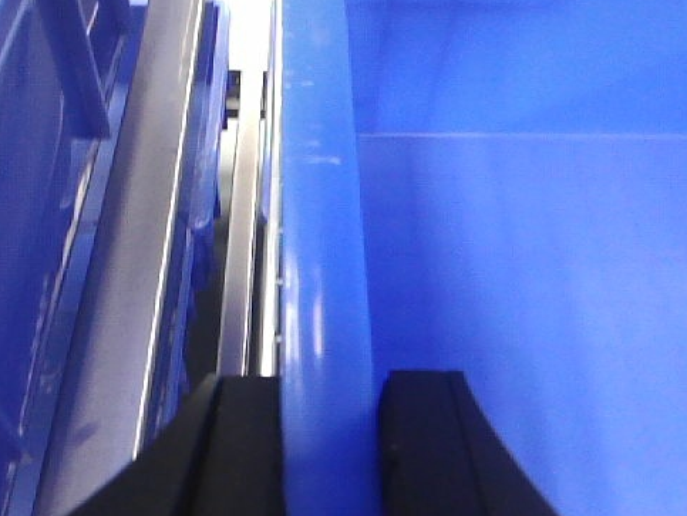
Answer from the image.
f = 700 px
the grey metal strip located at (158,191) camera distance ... 14.1 in
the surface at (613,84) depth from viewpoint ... 12.4 in
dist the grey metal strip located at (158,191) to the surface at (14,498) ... 6.1 in
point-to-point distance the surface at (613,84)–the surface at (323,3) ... 8.3 in
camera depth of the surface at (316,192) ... 4.6 in
